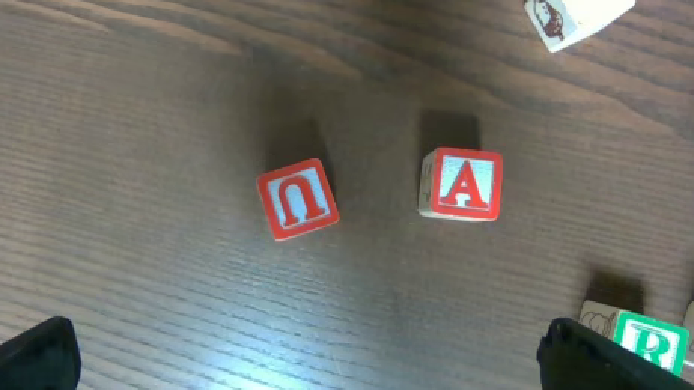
in the picture how much farther away point column 274, row 56 is than point column 586, row 353
(in cm) Roughly is fine.

17 cm, approximately.

Find the depth of point column 679, row 71. (in cm) Roughly is fine.

26 cm.

Depth to point column 48, row 15, please. (in cm) Roughly is fine.

24 cm from the camera.

How far are point column 274, row 56 and point column 85, row 214 from each other? (in cm) Roughly is fine.

roughly 13 cm

From where this photo was taken, how far away is point column 225, row 86? (in cm) Roughly is fine.

Somewhere near 25 cm.

Estimate how far from the lens point column 271, row 163 is. (in cm) Roughly is fine.

The depth is 25 cm.

Depth of point column 85, row 214 from the viewer? (in cm) Roughly is fine.

Roughly 24 cm.

Judging from the image, how far is point column 679, row 71 from point column 586, row 353? (in cm) Roughly is fine.

roughly 24 cm

